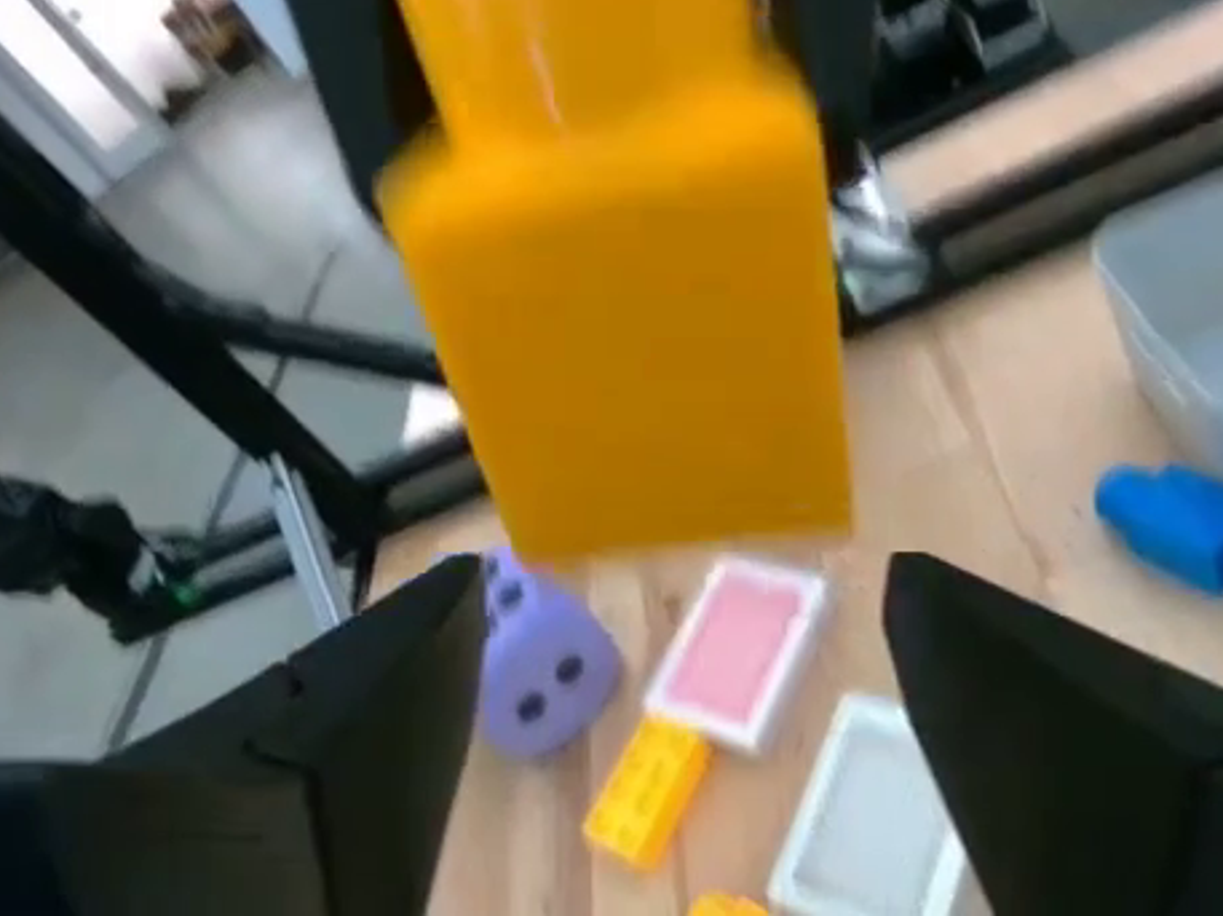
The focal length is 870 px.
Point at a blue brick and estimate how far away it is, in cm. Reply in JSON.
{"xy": [1189, 518], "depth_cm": 34.0}
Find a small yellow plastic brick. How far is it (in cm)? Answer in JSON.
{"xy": [630, 823], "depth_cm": 38.7}
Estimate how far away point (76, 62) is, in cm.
455.1
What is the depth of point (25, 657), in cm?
260.4
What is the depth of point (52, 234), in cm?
48.8
